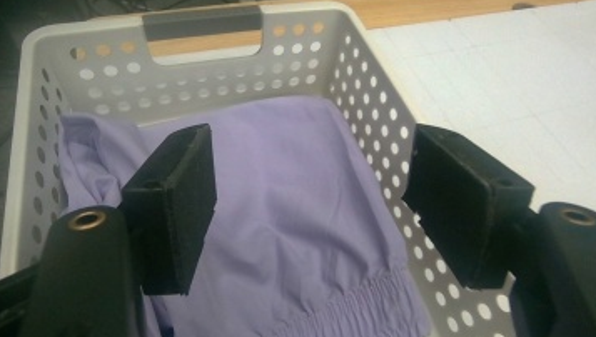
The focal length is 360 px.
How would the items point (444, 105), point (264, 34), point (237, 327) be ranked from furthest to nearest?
point (444, 105) > point (264, 34) > point (237, 327)

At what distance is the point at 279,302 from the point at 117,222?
0.137 metres

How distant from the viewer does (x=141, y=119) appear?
0.910 ft

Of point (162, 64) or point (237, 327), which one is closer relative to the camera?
point (237, 327)

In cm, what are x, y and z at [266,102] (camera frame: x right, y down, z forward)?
(-2.4, -5.0, 27.4)

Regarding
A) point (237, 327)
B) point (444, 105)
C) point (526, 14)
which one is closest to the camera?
point (237, 327)

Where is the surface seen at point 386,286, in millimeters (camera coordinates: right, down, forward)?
(48, 64, 197)

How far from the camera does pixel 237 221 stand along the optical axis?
21.7 centimetres

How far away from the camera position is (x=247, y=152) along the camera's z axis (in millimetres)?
249

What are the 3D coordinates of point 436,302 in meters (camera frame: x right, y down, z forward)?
(0.083, 0.081, 0.216)

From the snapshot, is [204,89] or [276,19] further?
[204,89]

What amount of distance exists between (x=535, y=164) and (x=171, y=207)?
13.00 inches

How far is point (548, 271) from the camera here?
0.066m

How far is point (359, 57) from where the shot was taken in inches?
9.96

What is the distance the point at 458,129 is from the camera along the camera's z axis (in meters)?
0.324

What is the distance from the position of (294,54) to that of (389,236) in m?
0.157

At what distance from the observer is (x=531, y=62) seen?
0.394 metres

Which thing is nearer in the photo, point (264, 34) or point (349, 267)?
point (349, 267)

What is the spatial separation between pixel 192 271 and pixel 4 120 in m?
1.370

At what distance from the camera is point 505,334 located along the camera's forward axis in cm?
16.9

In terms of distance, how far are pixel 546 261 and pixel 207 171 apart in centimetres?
8.2

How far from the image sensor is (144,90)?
0.857 ft

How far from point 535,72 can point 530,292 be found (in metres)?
0.394
